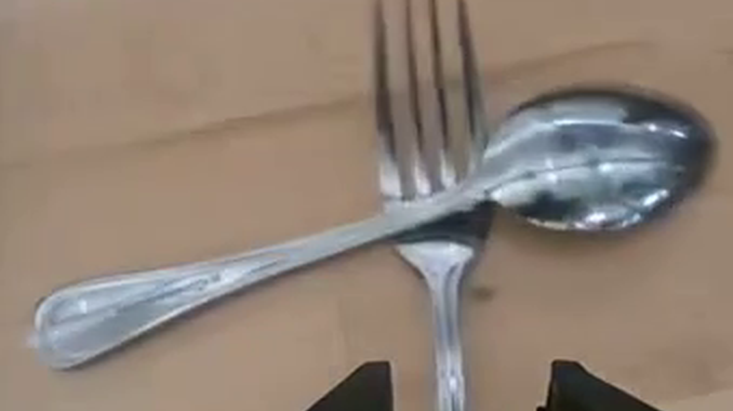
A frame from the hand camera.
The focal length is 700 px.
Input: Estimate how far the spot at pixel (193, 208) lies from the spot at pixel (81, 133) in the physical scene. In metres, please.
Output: Estimated: 0.041 metres.
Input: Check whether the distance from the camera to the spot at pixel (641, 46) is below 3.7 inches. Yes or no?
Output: No.
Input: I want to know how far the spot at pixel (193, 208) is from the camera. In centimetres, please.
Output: Roughly 18.7 centimetres from the viewpoint.
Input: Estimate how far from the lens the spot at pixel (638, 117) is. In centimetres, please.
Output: Looks like 17.6 centimetres.
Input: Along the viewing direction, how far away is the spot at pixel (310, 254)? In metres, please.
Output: The camera is 0.177 metres from the spot at pixel (310, 254).
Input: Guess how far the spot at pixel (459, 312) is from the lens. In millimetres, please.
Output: Around 168 millimetres.
